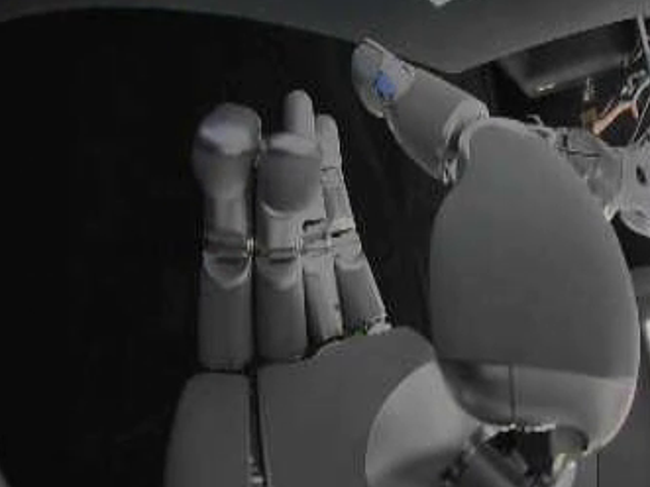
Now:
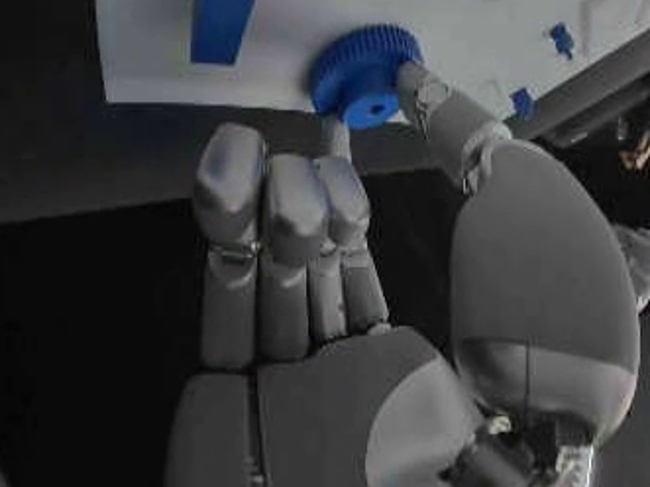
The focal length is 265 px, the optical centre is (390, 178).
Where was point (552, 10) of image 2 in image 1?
out of view
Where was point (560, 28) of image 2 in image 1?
out of view
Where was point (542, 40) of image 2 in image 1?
out of view
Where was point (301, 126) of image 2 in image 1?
out of view
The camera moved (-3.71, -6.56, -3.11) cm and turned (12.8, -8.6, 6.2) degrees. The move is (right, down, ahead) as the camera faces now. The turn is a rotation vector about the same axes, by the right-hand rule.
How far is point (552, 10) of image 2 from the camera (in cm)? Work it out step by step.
Same point in image 1: out of view, so can't triangulate
Depth by eye ≈ 14.0 cm
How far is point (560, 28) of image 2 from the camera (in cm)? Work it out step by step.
Same point in image 1: out of view, so can't triangulate
Depth by eye ≈ 15.6 cm
